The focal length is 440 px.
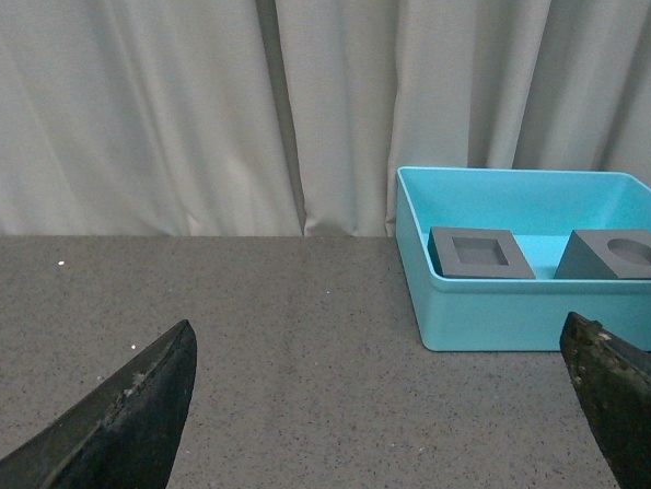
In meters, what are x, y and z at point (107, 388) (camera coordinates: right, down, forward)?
(-0.037, 0.025, 0.074)

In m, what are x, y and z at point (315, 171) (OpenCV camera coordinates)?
(-0.012, -0.092, 0.554)

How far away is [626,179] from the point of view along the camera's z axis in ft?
1.950

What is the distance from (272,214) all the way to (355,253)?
0.415 ft

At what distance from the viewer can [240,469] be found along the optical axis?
0.344 meters

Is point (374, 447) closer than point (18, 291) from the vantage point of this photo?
Yes

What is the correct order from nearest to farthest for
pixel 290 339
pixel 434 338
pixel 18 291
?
pixel 434 338
pixel 290 339
pixel 18 291

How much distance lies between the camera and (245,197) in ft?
1.985

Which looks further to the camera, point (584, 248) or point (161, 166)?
point (161, 166)

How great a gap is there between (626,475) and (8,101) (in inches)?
25.71

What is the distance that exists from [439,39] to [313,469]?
0.450 meters

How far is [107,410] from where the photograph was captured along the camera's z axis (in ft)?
0.228

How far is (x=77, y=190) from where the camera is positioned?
58.3cm

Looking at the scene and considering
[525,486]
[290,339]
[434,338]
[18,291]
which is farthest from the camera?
[18,291]

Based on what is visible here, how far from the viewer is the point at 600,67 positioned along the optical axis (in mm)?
526

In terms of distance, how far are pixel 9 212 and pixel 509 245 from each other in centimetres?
65.1

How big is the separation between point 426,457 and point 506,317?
5.96 inches

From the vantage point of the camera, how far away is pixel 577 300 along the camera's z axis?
400mm

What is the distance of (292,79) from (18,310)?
40.5cm

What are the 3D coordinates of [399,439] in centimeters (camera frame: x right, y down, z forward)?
(6.3, 16.6, 36.7)

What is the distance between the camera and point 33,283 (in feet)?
1.755

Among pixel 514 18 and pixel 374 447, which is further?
pixel 514 18

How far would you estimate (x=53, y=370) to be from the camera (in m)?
0.424
